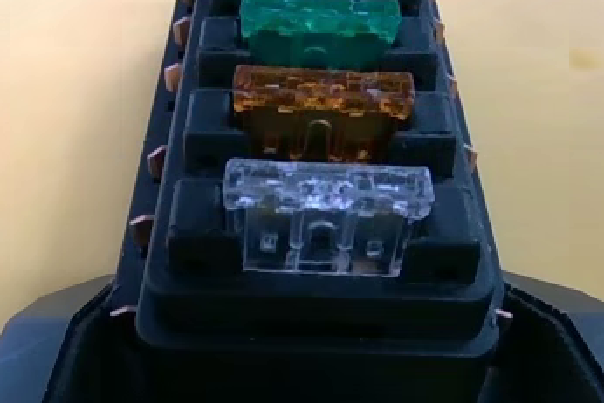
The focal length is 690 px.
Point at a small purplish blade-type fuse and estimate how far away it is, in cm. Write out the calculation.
Position in the image: (301, 215)
Opposite edges: (227, 213), (417, 223)
Span in pixels = sqrt((417 - 227)^2 + (223 - 213)^2) = 190 px
Real span ≈ 2.1 cm
Distance from the camera = focal length * real span / span in pixels = 690 * 2.1 / 190 = 7.6 cm
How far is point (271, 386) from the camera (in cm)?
8.0
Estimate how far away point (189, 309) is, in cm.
7.6
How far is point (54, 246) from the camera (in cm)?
11.4
